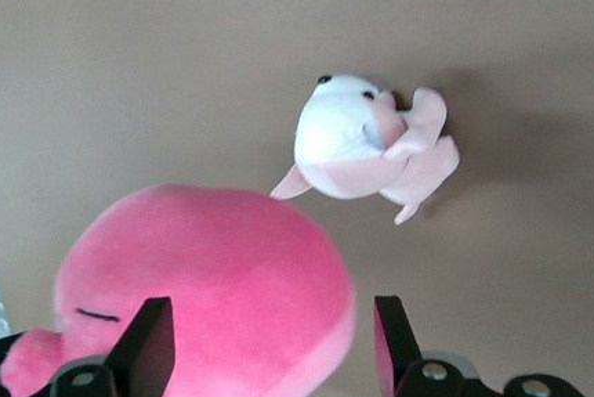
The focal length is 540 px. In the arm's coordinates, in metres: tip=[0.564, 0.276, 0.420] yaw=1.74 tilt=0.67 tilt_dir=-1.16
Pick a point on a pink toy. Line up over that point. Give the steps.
Pink toy: pixel (253, 274)
Where the gripper would land: (570, 90)
Offset right in the image ≈ -0.074 m
Offset up in the image ≈ -0.044 m
Image right, in the arm's axes = (cos(yaw), sin(yaw)) = (cos(1.74), sin(1.74)) = (-0.168, 0.986)
Image up, in the arm's axes = (-sin(yaw), cos(yaw)) = (-0.986, -0.168)
Move = offset right · image right + offset up · image up = -0.074 · (-0.168, 0.986) + (-0.044) · (-0.986, -0.168) = (0.056, -0.066) m
Goal = tip + move = (0.564, 0.276) + (0.056, -0.066) = (0.620, 0.210) m
Distance to move = √(0.056² + (-0.066)²) = 0.087 m
Lined up before the move (within 0.02 m)? 0.087 ≥ 0.02, so no
